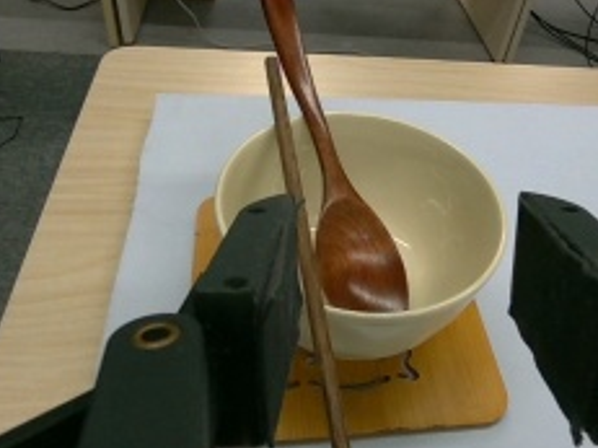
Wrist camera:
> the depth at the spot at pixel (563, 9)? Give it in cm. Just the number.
213.1
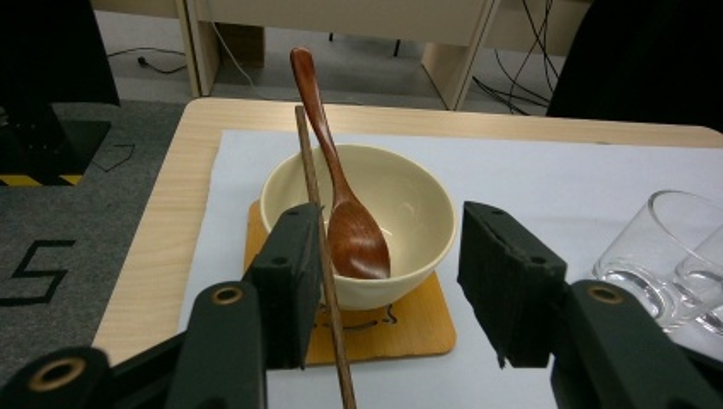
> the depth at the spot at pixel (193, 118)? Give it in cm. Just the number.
42.2
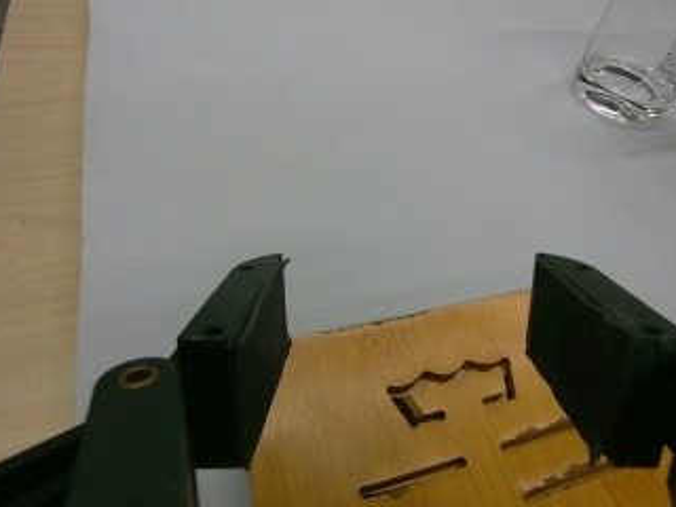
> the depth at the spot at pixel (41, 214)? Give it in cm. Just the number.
22.2
